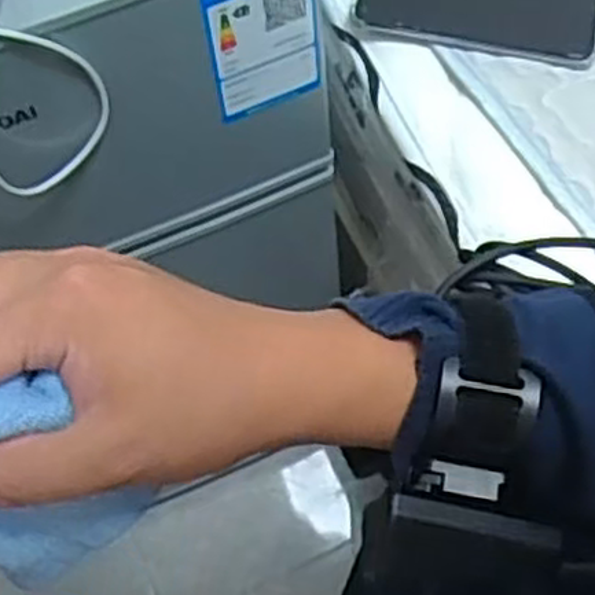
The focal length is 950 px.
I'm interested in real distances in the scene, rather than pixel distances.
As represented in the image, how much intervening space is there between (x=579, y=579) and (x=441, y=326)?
0.12 m

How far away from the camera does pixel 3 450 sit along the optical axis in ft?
1.03

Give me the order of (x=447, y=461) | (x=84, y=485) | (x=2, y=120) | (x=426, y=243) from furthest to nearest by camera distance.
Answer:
(x=426, y=243) > (x=2, y=120) > (x=447, y=461) > (x=84, y=485)

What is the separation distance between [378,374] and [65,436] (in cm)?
10.8

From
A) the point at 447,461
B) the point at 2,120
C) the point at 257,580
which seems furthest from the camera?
the point at 257,580

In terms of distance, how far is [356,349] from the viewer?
33.8 cm

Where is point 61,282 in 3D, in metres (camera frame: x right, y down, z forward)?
(-0.078, -0.005, 0.312)

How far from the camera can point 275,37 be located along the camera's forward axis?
548 millimetres

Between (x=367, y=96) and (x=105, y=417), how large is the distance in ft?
1.31

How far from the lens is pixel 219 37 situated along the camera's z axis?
52.9 cm

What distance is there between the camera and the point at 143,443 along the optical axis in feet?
1.03

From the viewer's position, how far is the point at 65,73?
0.50 metres

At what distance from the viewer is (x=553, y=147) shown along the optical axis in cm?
60.0

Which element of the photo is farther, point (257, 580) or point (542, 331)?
point (257, 580)

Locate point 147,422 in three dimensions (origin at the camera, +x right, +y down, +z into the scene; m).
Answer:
(-0.050, 0.041, 0.314)

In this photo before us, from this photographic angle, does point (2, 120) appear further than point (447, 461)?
Yes

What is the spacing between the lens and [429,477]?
352 mm

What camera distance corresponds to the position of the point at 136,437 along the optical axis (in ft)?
1.03

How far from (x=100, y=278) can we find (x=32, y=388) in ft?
0.15

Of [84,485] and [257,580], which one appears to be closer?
[84,485]

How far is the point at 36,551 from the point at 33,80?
10.20 inches

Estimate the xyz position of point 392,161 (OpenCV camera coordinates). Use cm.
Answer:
(6.4, -9.2, 64.2)

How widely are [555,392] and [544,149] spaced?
302 millimetres
